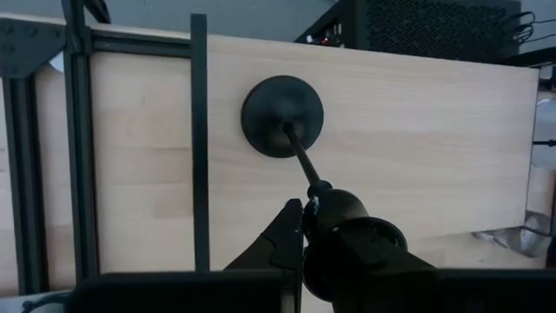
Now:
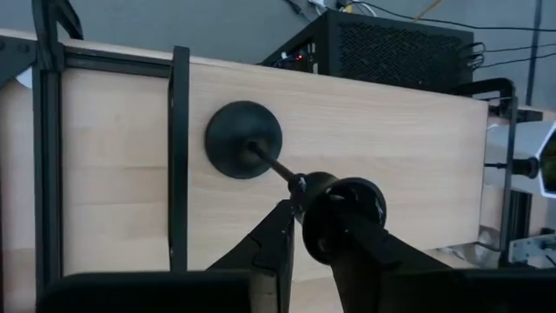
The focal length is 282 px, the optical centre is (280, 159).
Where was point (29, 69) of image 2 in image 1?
[61, 53]
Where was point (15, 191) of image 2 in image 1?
[53, 172]
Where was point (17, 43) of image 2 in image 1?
[48, 28]
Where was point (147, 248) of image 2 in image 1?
[175, 228]
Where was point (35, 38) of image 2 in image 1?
[64, 23]
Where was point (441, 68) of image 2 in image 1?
[481, 43]
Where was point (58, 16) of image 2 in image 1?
[85, 1]
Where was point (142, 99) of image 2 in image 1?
[167, 80]
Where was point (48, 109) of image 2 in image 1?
[79, 92]
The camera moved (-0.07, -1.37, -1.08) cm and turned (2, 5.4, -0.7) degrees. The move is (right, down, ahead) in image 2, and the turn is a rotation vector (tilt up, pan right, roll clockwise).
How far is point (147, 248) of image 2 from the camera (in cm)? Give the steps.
In image 1: (175, 228)
Lens distortion: small
Corrected for the turn = (175, 228) rotated by (-2, -5.4, 0.7) degrees = (141, 240)
Disparity in y = 240 - 248 = -8 px, too small to triangulate
Depth ≈ 36.6 cm
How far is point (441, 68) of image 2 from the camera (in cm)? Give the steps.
In image 1: (481, 43)
Lens distortion: small
Corrected for the turn = (481, 43) rotated by (-2, -5.4, 0.7) degrees = (442, 63)
Disparity in y = 63 - 68 = -5 px, too small to triangulate
Depth ≈ 93.0 cm
